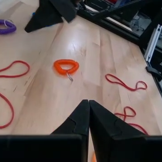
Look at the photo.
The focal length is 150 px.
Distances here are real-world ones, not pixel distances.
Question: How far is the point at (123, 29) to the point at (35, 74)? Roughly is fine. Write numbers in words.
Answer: four hundred ninety-eight millimetres

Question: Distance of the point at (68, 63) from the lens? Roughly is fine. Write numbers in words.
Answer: three hundred twenty-seven millimetres

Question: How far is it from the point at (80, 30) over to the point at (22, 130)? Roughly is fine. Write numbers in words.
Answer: three hundred eighty-three millimetres

